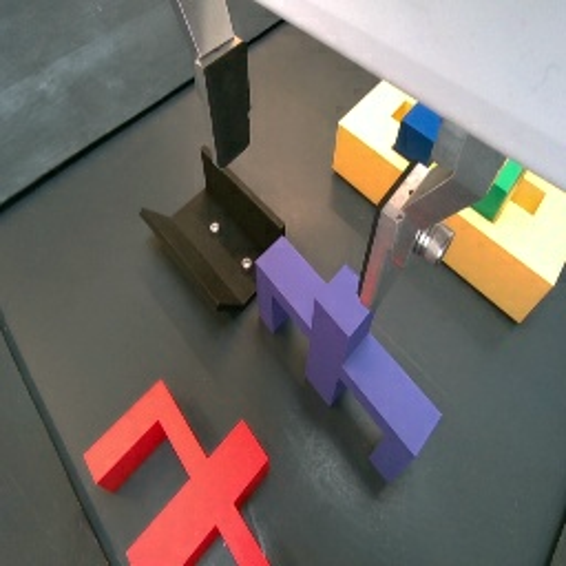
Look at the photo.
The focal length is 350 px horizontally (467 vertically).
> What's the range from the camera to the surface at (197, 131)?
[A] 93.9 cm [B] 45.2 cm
B
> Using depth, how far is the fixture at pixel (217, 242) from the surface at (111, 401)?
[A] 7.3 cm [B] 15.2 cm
B
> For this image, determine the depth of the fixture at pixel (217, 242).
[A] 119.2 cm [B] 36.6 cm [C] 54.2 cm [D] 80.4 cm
B
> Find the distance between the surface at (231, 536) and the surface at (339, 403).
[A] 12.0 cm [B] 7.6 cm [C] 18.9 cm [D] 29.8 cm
A
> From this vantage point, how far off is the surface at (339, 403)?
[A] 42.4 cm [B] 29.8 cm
B
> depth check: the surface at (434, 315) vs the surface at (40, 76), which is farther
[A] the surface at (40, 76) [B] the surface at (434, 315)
A
